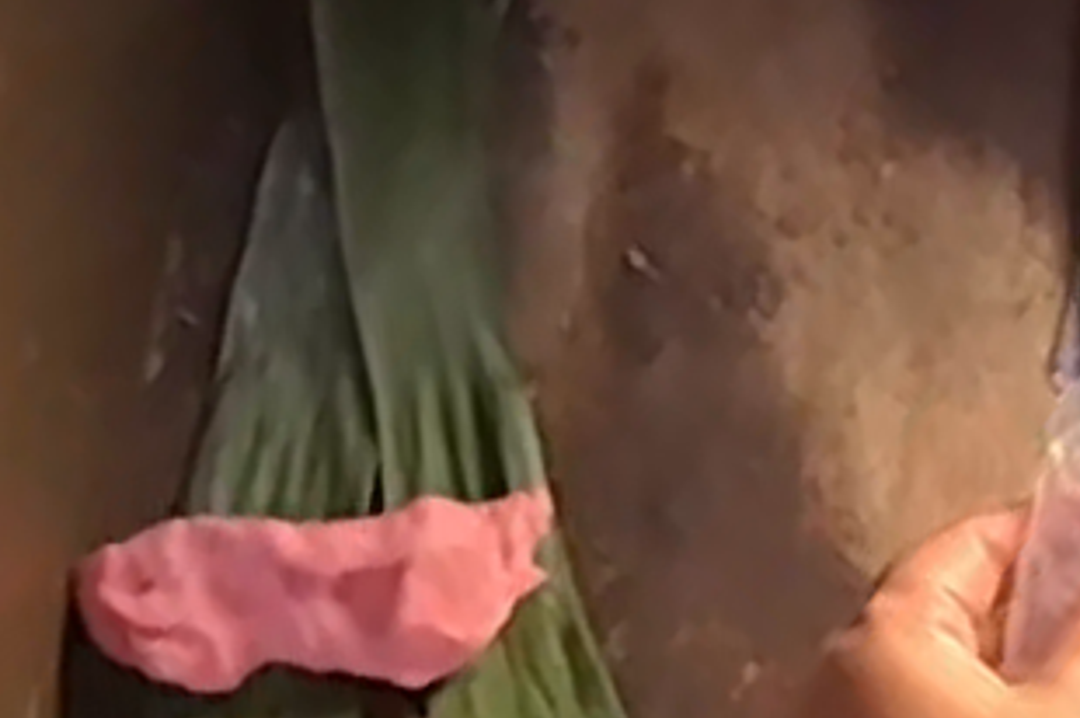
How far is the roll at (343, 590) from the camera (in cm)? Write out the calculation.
Edges: (81, 620), (544, 578)
Physical span ~ 12.0 cm
Span in the image = sqrt((544 - 81)**2 + (620 - 578)**2) = 465 px
Focal length ~ 2160 px
Depth = focal length * physical span / span in the image = 2160 * 12.0 / 465 = 55.7 cm
